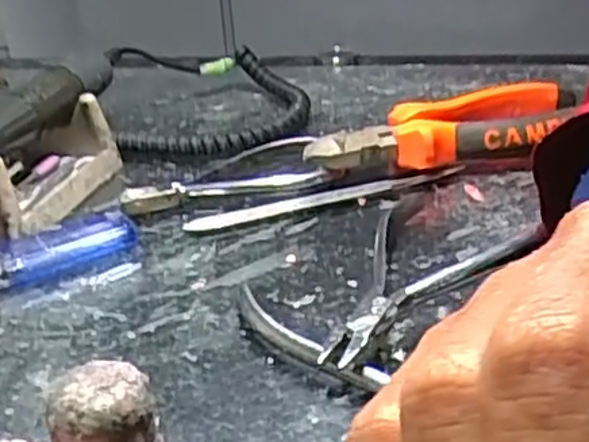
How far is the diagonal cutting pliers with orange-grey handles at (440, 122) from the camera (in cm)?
42.0
